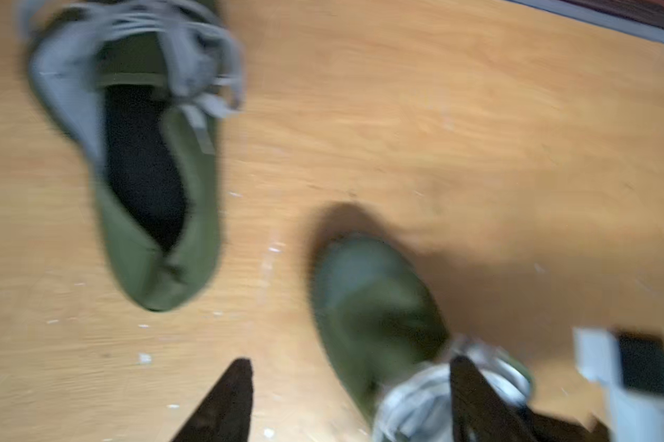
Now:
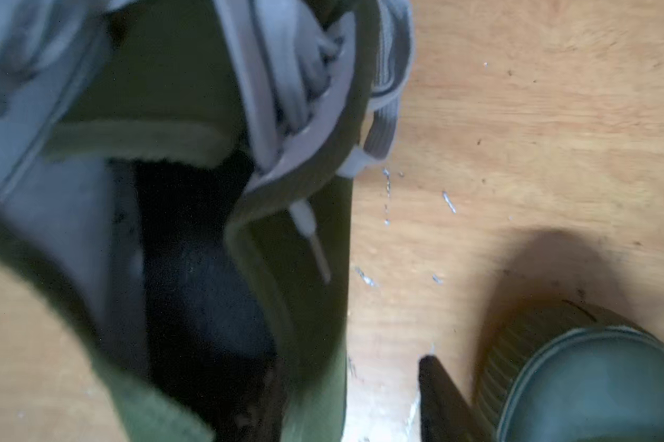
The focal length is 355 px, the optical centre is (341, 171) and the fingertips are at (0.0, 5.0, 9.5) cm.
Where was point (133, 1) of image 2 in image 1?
[120, 37]
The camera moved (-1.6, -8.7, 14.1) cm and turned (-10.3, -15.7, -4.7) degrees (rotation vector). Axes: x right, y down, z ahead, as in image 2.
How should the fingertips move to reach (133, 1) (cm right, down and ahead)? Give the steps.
Match in image 1: (120, 37)
Lens distortion: small
With the camera's turn undone = (120, 37) rotated by (10.3, 15.7, 4.7) degrees = (238, -34)
Shift in x = 238 - 133 = 105 px
Pixels from centre = 238 - 341 = -103 px
Depth = (focal length · move right - pixels from centre · move ahead) / shift = (355 · (-1.6) - (-103) · 14.1) / 105 = (-568 - (-1452.3)) / 105 = 884.3 / 105 = 8.4 cm
Right of the camera ≈ -4.9 cm
Down from the camera ≈ -3.8 cm
From the fingertips = (right, down, depth) - fingertips = (-4.9, -3.8, 8.4) - (0.0, 5.0, 9.5) = (-4.9, -8.8, -1.1) cm
Between the fingers? no
